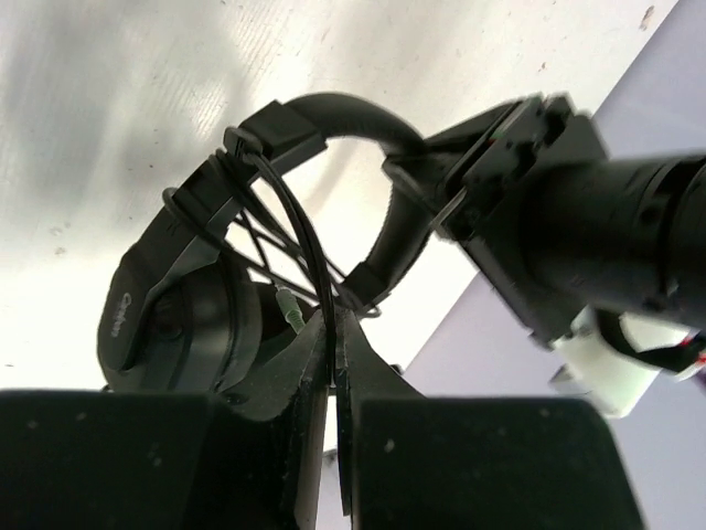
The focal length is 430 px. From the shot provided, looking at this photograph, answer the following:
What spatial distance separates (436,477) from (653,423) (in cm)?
68.4

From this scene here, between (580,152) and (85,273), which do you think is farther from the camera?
(85,273)

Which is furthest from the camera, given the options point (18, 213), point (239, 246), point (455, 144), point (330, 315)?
point (239, 246)

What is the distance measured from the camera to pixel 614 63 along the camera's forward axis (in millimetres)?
595

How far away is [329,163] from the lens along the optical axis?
385mm

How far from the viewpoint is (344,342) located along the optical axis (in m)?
0.110

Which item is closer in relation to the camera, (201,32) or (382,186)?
(201,32)

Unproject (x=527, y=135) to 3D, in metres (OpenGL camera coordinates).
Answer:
(0.070, 0.055, -0.173)

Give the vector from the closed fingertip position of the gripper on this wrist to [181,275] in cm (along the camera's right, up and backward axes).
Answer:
(-6.1, 1.5, -1.9)

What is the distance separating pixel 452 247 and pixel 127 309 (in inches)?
19.88

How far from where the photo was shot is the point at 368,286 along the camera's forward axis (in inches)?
11.40

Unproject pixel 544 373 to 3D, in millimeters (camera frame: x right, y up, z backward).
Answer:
(290, -155, -652)

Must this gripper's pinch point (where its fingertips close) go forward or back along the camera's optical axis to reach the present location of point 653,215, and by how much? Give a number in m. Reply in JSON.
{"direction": "back", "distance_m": 0.024}

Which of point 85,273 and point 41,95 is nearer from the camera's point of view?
point 41,95

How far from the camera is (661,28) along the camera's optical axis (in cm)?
61.8

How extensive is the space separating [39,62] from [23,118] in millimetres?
32

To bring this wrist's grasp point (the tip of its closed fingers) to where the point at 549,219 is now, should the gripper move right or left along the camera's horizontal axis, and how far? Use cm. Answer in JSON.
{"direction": "right", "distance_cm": 7.9}

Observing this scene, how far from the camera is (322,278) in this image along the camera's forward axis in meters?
0.139

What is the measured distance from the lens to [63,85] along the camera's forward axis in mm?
235

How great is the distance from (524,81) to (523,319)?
40.4 centimetres

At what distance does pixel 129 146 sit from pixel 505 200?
0.234m

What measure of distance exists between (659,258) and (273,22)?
268 millimetres

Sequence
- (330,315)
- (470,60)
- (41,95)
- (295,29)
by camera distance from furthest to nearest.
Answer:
(470,60) → (295,29) → (41,95) → (330,315)

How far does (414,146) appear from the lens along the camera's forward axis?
21.3 centimetres

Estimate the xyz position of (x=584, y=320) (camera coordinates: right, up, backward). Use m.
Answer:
(0.106, -0.023, -0.197)

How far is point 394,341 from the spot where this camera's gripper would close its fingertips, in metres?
0.545

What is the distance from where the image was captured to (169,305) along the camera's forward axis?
0.557 feet
